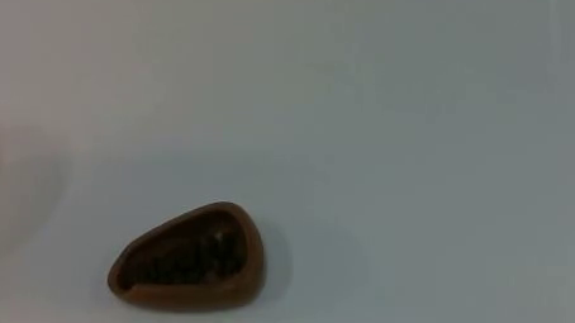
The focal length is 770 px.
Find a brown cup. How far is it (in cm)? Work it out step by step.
Location: (202, 261)
Edge pixels: (110, 271), (263, 249)
Size in the image = sqrt((263 - 110)^2 + (271 - 249)^2) = 155 px
Actual size ≈ 9.3 cm
Depth = focal length * actual size / size in the image = 770 * 9.3 / 155 = 46.2 cm
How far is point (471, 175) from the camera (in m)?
0.538
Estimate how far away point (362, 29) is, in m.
0.656
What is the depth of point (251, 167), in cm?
55.6
